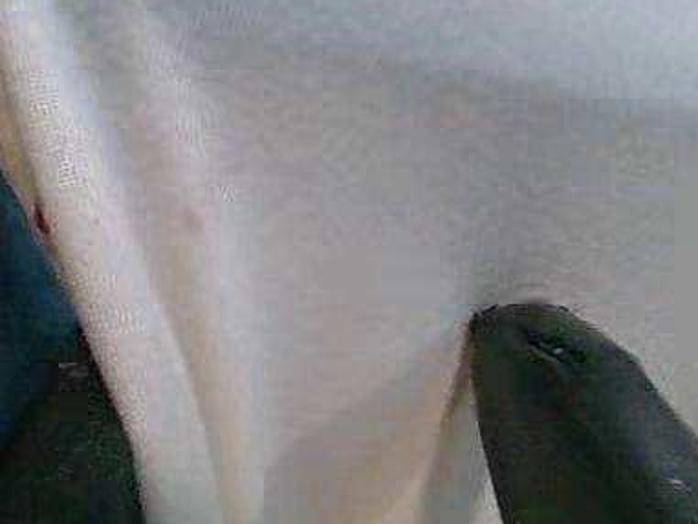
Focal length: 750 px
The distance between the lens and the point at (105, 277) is 0.07 metres.
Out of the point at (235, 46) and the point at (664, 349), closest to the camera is the point at (235, 46).
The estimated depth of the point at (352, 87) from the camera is 0.08 metres.
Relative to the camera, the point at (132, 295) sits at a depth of 0.07 metres.
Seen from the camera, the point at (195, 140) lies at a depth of 0.08 metres.
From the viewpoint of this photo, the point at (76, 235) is 0.06 metres away.
